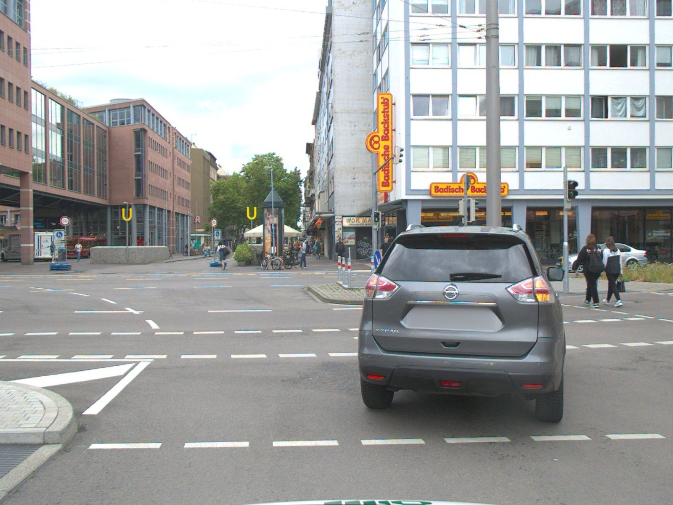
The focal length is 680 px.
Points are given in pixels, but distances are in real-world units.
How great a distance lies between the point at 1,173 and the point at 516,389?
2106 inches

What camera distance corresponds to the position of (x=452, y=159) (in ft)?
127

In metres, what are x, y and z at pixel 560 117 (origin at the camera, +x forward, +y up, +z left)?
(39.16, 7.44, -12.99)

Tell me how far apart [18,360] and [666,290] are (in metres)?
18.5

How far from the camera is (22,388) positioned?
659 cm

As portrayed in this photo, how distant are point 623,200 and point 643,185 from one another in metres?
1.36

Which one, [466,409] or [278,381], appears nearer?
[466,409]

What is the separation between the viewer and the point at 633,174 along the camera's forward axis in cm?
3931

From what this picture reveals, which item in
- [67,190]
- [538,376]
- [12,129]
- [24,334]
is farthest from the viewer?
[67,190]

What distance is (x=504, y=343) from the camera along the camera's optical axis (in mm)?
5287

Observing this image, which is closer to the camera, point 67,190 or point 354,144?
point 354,144

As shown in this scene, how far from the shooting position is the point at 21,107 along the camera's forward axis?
168 feet

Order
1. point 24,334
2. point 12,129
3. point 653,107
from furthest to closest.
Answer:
1. point 12,129
2. point 653,107
3. point 24,334

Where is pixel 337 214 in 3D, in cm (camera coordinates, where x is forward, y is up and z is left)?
(5276, 281, -4)

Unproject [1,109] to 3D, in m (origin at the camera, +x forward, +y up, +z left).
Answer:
(47.68, 9.56, 23.44)

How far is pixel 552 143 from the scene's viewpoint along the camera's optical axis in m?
39.1

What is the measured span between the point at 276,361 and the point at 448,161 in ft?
103

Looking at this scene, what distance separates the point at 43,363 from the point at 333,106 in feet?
150

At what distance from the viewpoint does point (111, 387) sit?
7.41 metres

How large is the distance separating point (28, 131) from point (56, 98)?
80.1ft

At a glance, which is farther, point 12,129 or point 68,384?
point 12,129

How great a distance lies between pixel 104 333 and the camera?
11.8m

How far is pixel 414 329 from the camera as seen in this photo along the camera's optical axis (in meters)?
5.46
